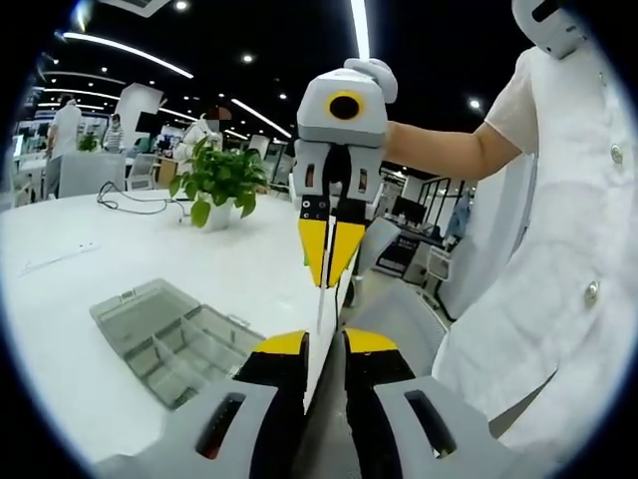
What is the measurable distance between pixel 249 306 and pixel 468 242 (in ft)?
8.794

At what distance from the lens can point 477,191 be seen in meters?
2.275

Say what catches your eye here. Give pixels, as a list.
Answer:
- plastic box (128, 298)

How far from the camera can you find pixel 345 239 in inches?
5.75

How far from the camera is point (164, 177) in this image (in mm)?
3564

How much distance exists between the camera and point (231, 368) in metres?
0.223

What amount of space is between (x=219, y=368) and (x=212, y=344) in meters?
0.045

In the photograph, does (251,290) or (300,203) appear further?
(251,290)

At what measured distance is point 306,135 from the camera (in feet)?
0.563

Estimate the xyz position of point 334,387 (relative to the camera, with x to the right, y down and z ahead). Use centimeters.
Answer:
(1.6, 20.7, 23.8)

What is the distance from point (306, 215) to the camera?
0.154m

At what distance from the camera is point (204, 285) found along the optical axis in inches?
14.81

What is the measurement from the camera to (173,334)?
204 mm

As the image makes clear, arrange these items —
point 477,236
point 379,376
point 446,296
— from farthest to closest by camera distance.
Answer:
point 446,296, point 477,236, point 379,376

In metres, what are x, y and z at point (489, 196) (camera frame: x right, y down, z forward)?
(2.032, -0.516, 1.923)

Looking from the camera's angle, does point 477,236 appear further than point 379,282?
No

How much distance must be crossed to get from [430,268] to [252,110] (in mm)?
5260

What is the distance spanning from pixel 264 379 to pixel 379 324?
0.265 meters
